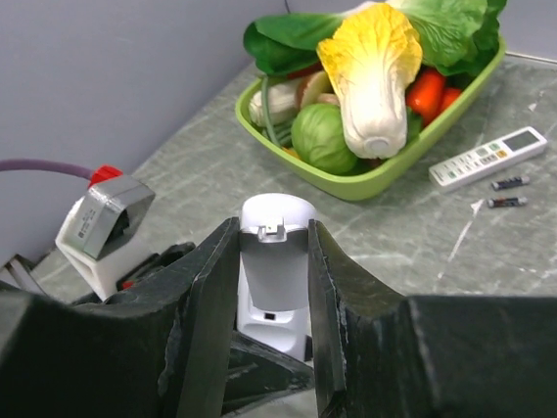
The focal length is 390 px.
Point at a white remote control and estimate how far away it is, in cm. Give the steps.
Pixel: (522, 144)
Opposite edges: (432, 182), (542, 136)
Size in the image = √((542 − 432)² + (182 − 136)²) = 119 px
Real size ≈ 15.4 cm
Depth = focal length × real size / size in the image = 390 × 15.4 / 119 = 50.5 cm
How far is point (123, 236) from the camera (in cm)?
23.7
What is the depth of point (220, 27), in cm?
74.9
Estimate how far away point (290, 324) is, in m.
0.241
